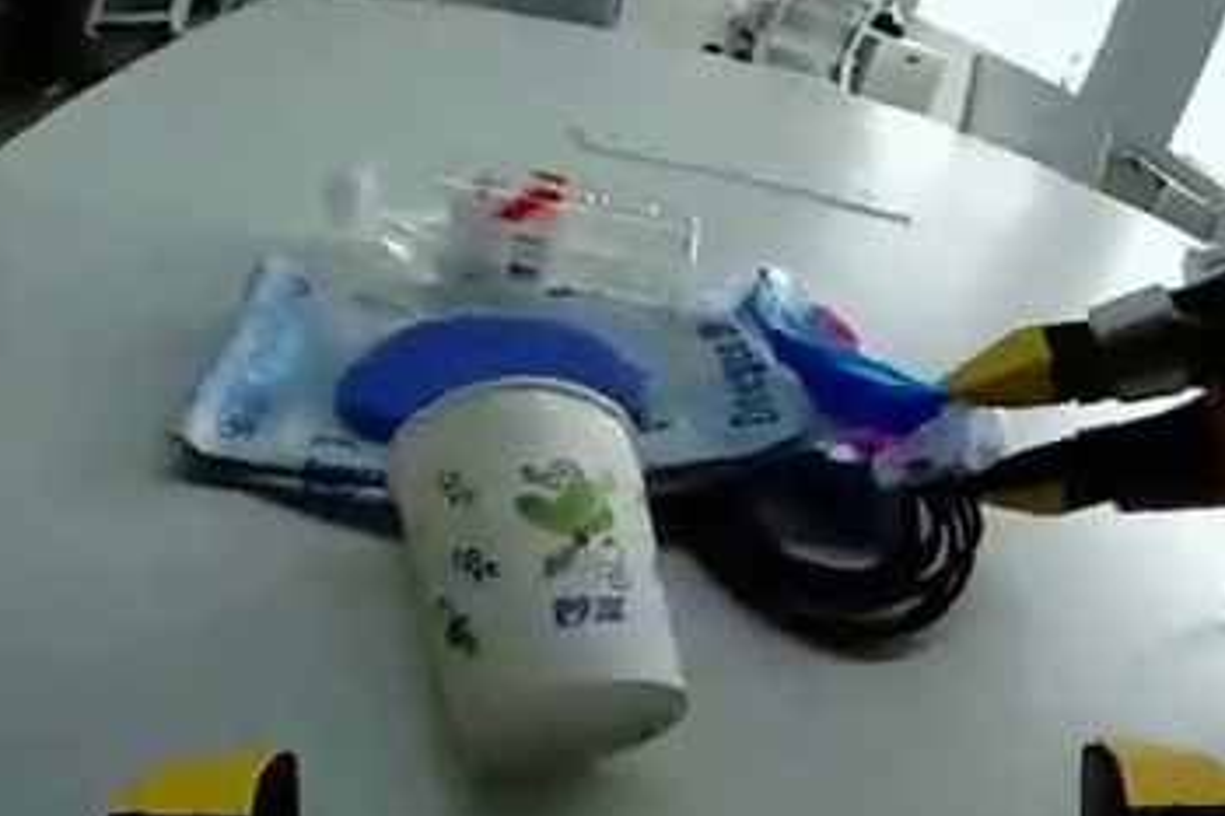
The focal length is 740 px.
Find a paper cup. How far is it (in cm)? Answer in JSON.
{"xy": [516, 478], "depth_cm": 16.4}
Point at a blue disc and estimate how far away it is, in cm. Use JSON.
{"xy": [439, 355], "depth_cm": 26.2}
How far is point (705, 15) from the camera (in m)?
2.96
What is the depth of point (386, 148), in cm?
43.9
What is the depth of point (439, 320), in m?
0.28
